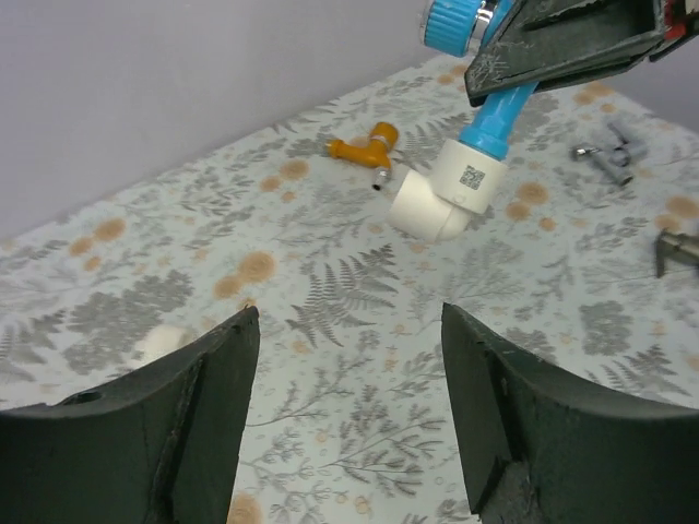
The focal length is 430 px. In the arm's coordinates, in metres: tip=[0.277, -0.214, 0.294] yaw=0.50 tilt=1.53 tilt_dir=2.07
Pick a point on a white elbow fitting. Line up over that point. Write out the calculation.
White elbow fitting: at (433, 207)
Spot straight below the gripper: (380, 484)
Error right in the picture ≈ 0.042 m
Error up in the picture ≈ 0.091 m
Picture right, in the arm's axes = (cos(yaw), sin(yaw)) = (cos(0.50), sin(0.50)) = (0.878, 0.479)
Picture up, in the arm's axes = (-sin(yaw), cos(yaw)) = (-0.479, 0.878)
Move = error right * picture right + error up * picture up = 0.042 * (0.878, 0.479) + 0.091 * (-0.479, 0.878) = (-0.007, 0.100) m
Target = tip + move = (0.277, -0.214) + (-0.007, 0.100) = (0.270, -0.114) m
Length of the move = sqrt((-0.007)^2 + 0.100^2) = 0.100 m
Lined up before moving (within 0.02 m)? 0.100 >= 0.02, so no
